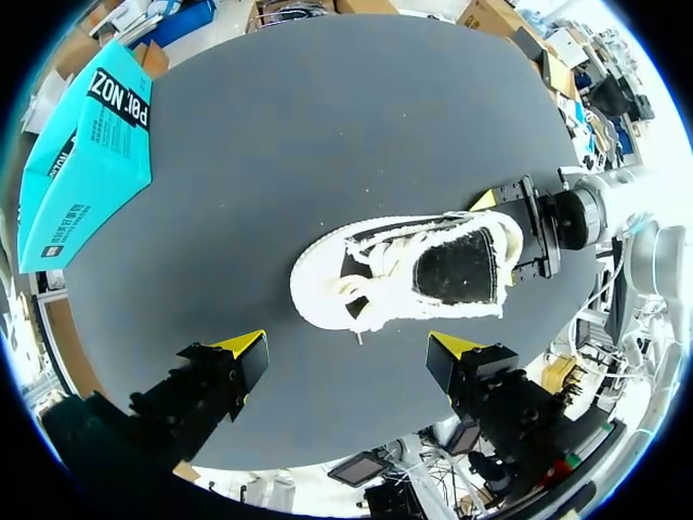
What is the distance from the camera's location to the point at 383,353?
248mm

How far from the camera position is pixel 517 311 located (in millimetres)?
274

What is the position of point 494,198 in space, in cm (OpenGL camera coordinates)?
(17.3, 6.6, -22.7)

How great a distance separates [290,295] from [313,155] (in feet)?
0.50

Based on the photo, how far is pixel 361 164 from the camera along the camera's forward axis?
236 mm

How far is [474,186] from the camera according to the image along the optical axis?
0.25 m

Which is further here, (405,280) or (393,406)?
(393,406)

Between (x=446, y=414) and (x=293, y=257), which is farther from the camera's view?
(x=446, y=414)

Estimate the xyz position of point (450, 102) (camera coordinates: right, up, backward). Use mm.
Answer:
(145, 215, -248)

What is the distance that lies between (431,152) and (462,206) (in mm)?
77

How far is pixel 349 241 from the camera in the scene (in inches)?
7.55

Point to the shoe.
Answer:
(406, 271)

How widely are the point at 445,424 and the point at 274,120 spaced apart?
1.22 meters

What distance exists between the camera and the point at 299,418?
0.788ft

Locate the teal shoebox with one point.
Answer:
(81, 153)

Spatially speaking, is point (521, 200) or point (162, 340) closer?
point (162, 340)

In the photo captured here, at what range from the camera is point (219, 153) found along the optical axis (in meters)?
0.22

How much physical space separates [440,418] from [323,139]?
42.2cm

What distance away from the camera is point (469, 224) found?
0.15m
